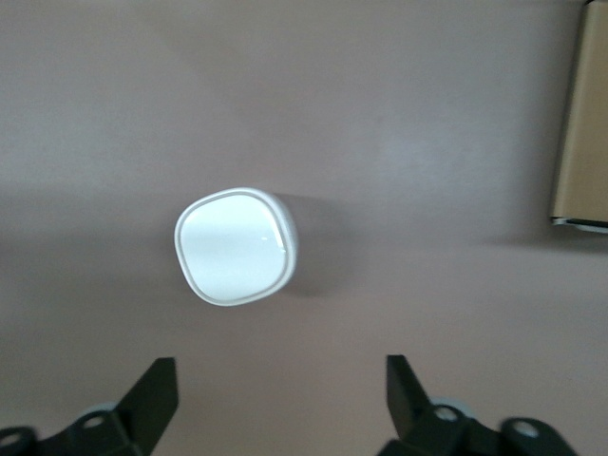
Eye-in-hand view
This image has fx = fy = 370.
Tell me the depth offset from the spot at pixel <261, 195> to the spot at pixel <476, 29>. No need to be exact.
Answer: 8 cm farther.
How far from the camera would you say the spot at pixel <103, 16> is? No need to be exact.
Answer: 51 cm or so.
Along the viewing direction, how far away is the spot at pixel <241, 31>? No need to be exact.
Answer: The depth is 50 cm.
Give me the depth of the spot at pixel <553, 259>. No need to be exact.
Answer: 52 cm.
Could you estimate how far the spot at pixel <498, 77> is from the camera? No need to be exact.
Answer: Maybe 49 cm.
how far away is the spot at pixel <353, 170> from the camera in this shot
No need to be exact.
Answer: It's roughly 52 cm from the lens.
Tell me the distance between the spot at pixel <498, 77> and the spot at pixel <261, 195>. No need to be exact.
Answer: Just about 36 cm.
